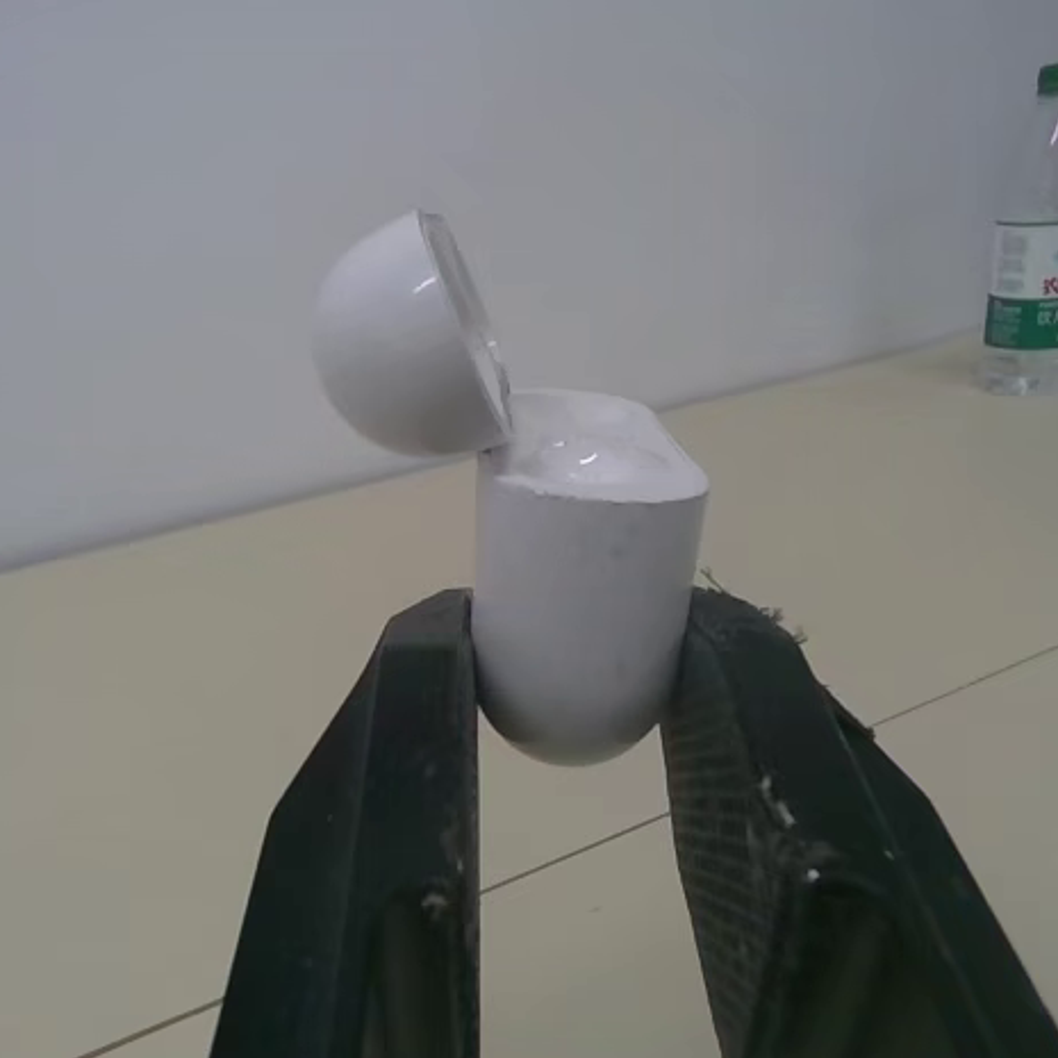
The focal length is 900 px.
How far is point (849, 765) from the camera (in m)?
0.066
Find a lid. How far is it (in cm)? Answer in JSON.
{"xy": [406, 349], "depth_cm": 7.1}
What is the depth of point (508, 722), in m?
0.086
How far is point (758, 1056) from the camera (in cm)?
6.7
